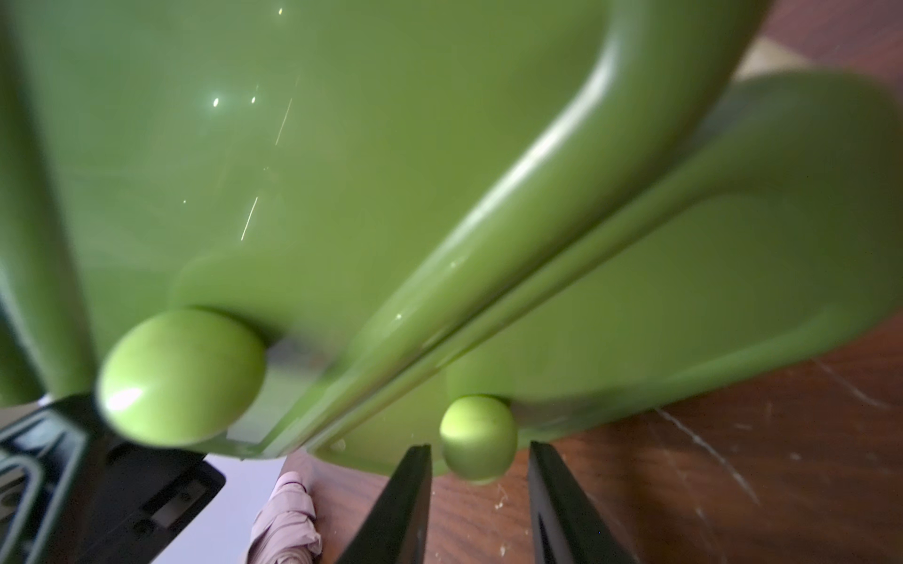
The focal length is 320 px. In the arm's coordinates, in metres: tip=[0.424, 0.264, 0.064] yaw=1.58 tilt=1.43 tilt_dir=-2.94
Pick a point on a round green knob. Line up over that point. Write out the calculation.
Round green knob: at (167, 357)
Where the gripper would land: (460, 463)
Offset right in the picture ~ 0.019 m (measured parallel to the ground, though from here the point appears left of the landing spot)
Offset up in the picture ~ -0.008 m (measured parallel to the ground, though from here the point appears above the landing spot)
Picture right, in the arm's axes = (cos(yaw), sin(yaw)) = (cos(1.58), sin(1.58)) = (-0.009, 1.000)
Picture up, in the arm's axes = (-sin(yaw), cos(yaw)) = (-1.000, -0.009)
Move = offset right * picture right + offset up * picture up = 0.019 * (-0.009, 1.000) + (-0.008) * (-1.000, -0.009) = (0.008, 0.019) m
New position = tip + move = (0.424, 0.264) + (0.008, 0.019) = (0.432, 0.283) m
Distance to move = sqrt(0.008**2 + 0.019**2) = 0.021 m
Lined up before moving (within 0.02 m)? 0.021 >= 0.02, so no
